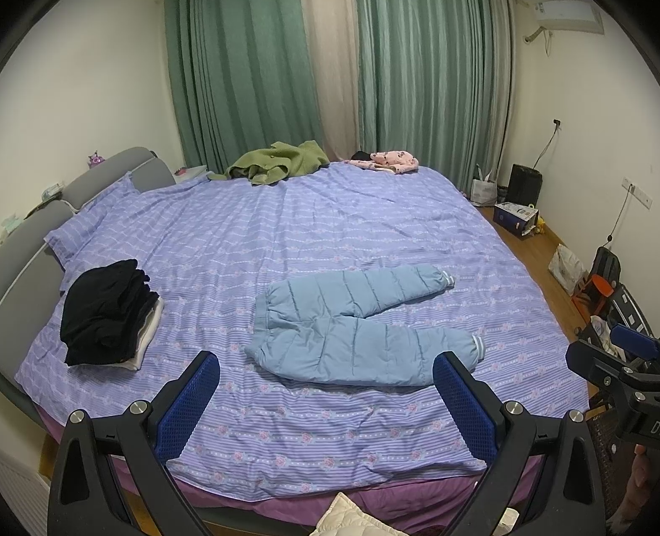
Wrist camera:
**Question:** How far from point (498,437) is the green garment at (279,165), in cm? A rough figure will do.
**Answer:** Roughly 147 centimetres in a straight line.

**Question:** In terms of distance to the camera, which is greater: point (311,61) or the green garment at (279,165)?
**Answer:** The more distant is point (311,61).

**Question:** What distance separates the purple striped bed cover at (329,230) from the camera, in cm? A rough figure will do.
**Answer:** About 88 centimetres from the camera.

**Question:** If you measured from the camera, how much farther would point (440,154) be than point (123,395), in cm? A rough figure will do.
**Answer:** 174 centimetres, approximately.

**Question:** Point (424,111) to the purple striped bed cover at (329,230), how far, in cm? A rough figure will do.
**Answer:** It comes to 190 centimetres.

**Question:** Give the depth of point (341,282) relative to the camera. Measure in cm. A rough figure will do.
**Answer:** Point (341,282) sits about 66 centimetres away.

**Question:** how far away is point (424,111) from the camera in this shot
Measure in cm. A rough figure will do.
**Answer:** About 195 centimetres.

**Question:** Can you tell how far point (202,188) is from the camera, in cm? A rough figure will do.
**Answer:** 140 centimetres, roughly.

